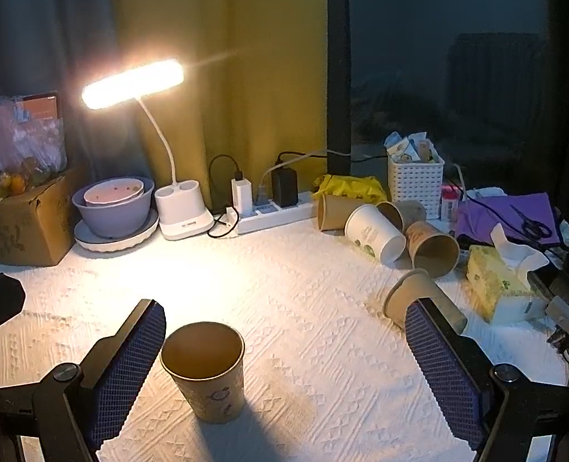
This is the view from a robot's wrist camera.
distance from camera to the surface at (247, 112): 61.6cm
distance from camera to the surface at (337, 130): 68.3cm
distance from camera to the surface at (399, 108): 72.8cm
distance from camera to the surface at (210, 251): 58.1cm
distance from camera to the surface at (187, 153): 62.9cm
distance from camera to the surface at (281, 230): 63.9cm
